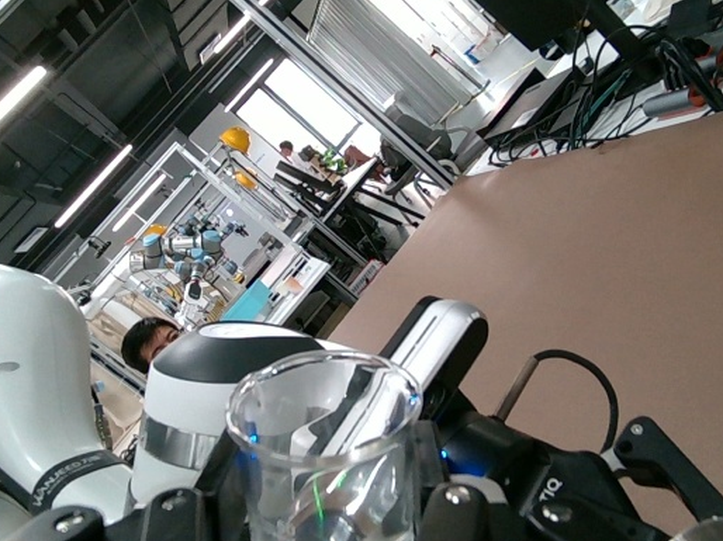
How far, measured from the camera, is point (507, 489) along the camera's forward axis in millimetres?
284

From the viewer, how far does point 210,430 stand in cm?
23.8

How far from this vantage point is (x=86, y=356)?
46.5cm

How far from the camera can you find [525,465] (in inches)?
11.19

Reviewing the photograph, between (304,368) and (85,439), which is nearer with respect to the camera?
(304,368)

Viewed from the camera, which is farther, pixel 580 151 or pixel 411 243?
pixel 411 243

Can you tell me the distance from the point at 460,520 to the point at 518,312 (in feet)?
2.21

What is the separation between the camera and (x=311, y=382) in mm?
167

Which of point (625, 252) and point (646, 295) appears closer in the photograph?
point (646, 295)

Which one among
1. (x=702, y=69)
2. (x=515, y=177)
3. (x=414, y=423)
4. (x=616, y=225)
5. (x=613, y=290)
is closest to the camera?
(x=414, y=423)

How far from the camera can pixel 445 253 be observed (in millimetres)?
1182

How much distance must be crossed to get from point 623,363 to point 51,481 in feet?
1.60

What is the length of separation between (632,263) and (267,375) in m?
0.57

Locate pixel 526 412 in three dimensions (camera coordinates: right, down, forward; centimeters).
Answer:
(17.9, 15.4, 59.4)

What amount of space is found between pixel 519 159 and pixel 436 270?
325mm

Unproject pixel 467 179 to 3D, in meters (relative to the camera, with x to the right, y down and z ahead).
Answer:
(0.287, -0.247, 1.459)

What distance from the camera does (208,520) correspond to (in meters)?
0.12

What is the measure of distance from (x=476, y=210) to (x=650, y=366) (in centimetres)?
75.8

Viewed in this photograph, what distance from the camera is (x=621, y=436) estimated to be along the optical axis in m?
0.26

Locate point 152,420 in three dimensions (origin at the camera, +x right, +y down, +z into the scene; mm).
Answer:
(-96, 69, 254)

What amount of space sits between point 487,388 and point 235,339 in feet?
1.61

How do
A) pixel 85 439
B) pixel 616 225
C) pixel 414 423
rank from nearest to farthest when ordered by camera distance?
pixel 414 423
pixel 85 439
pixel 616 225

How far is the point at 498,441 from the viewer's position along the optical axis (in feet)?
0.94
